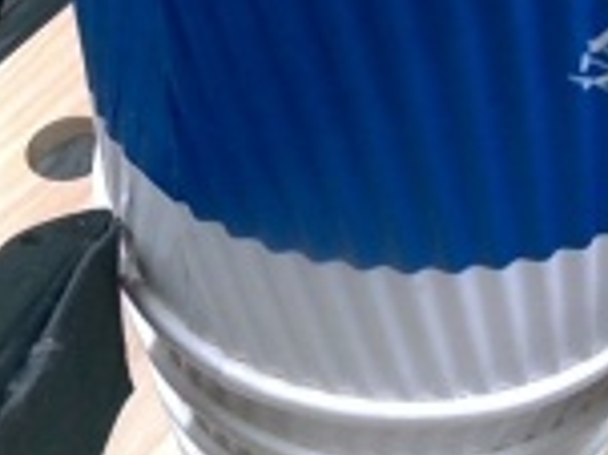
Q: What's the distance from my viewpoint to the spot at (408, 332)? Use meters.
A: 0.079m
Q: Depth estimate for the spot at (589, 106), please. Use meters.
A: 0.063m
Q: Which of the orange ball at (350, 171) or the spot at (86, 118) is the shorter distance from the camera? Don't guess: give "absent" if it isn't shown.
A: absent
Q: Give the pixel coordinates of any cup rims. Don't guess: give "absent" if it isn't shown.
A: (400, 392)
